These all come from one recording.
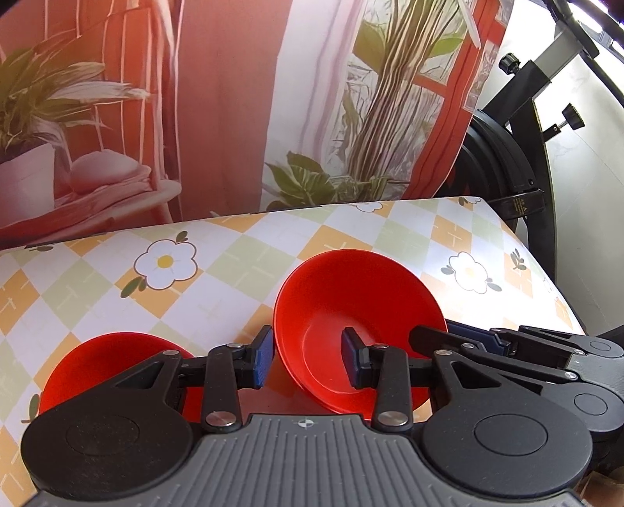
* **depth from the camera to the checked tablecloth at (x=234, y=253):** 0.256 m
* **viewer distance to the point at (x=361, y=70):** 0.319 m
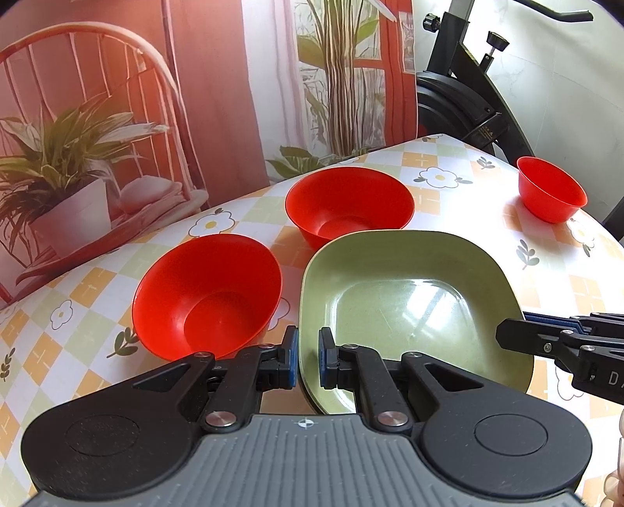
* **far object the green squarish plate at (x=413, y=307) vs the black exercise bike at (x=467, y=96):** the black exercise bike
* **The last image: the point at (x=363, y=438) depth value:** 0.053 m
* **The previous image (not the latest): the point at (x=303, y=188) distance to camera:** 0.442 m
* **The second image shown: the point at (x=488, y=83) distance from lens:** 0.500 m
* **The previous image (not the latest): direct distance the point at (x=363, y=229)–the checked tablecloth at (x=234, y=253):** 0.138 m
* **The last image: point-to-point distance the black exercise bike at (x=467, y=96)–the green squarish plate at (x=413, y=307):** 0.653 m
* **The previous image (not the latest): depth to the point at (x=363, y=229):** 0.309 m
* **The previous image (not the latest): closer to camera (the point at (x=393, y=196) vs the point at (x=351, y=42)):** the point at (x=351, y=42)
